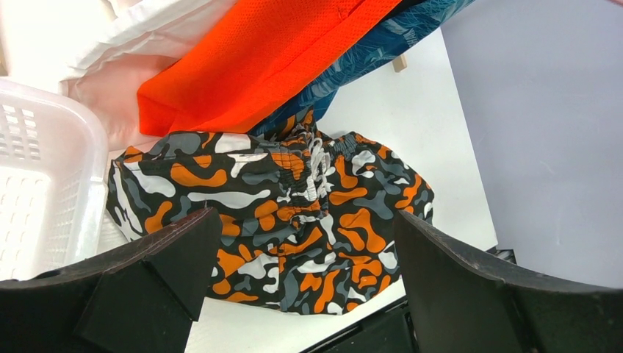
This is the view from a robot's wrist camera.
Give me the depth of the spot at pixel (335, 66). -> 0.278 m.
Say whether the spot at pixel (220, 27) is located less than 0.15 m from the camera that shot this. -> Nope.
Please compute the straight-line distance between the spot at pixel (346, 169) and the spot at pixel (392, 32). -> 0.233 m.
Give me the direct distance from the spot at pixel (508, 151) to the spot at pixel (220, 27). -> 0.756 m.
